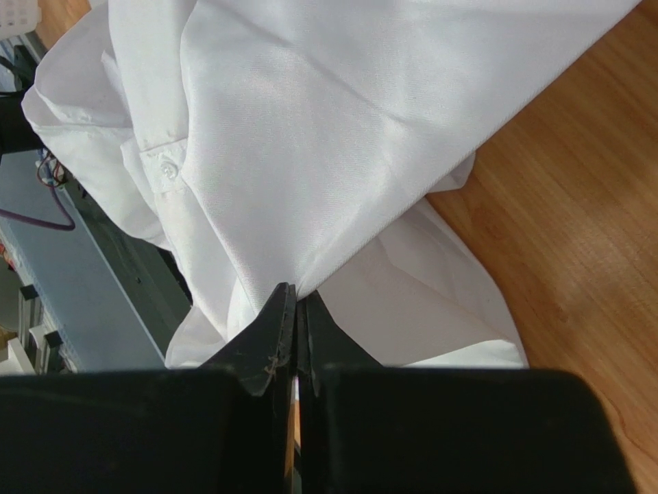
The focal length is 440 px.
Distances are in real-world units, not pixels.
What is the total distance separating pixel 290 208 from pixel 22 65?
1.820 feet

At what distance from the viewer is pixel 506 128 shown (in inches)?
7.58

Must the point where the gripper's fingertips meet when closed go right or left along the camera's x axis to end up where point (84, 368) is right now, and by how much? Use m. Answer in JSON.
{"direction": "left", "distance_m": 0.426}

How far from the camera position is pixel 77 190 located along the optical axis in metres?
0.526

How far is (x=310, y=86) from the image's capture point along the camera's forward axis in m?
0.155

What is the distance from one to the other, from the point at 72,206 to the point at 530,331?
556 mm

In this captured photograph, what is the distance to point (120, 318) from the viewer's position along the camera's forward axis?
1.825 ft

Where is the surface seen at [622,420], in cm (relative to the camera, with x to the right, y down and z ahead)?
(12.8, 7.6, 20.0)

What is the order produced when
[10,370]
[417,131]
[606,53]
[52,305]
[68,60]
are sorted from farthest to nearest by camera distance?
[10,370] → [52,305] → [68,60] → [606,53] → [417,131]

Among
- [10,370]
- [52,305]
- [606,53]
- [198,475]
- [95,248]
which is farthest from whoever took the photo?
[10,370]

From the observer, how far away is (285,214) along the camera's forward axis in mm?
153

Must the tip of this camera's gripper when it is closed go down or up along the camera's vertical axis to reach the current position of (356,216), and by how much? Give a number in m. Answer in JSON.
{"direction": "up", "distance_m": 0.026}

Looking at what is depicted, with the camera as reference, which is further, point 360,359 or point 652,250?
point 652,250

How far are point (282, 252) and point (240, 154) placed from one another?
0.039 meters

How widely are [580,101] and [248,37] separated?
5.04 inches

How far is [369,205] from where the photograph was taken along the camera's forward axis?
0.464 ft

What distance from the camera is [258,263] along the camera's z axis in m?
0.155

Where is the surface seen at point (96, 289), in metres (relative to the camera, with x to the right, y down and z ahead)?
(-0.322, 0.058, 0.589)

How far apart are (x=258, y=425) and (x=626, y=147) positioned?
178 millimetres

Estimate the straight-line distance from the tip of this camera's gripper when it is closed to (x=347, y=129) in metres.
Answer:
0.059

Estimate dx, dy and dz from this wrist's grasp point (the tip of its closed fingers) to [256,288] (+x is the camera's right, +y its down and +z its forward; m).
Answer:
(-0.016, -0.002, 0.006)

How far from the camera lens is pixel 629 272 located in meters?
0.181

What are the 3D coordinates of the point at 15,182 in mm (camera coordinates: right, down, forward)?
(-539, -110, 719)

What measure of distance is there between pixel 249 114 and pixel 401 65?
54mm

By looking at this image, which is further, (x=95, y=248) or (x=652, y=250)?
(x=95, y=248)

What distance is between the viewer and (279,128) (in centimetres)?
15.5

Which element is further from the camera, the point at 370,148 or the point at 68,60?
the point at 68,60
